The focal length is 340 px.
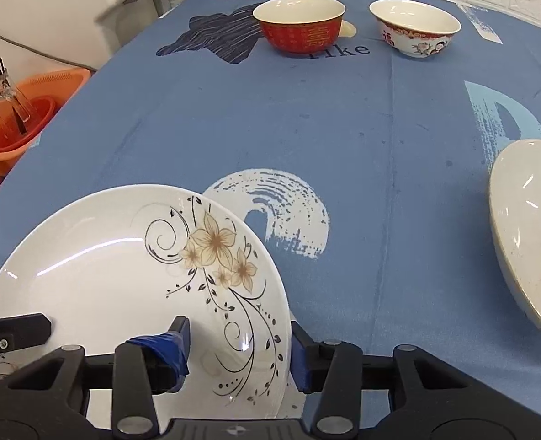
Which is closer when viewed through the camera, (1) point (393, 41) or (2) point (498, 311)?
(2) point (498, 311)

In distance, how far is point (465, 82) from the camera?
322 millimetres

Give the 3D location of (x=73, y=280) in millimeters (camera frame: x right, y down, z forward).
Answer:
(-108, 32, 164)

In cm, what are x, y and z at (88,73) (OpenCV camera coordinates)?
(-36.8, -31.4, 59.1)

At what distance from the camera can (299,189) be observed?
25.2cm

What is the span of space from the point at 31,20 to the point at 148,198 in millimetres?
699

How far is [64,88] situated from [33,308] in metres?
0.700

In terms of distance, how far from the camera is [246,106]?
12.60 inches

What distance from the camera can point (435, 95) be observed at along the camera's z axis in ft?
1.012

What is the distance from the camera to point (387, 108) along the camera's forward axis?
0.982 feet

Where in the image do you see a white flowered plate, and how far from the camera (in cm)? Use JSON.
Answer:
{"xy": [129, 284], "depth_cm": 16.4}

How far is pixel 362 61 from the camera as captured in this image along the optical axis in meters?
0.355

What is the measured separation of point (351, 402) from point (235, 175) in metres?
0.221

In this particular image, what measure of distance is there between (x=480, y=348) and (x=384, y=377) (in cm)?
13.3

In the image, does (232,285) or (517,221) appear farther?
(517,221)

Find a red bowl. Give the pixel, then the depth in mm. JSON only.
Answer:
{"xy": [300, 25], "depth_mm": 317}

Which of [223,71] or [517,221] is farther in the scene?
[223,71]

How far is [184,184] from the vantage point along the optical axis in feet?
0.880

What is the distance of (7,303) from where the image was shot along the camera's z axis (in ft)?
0.468
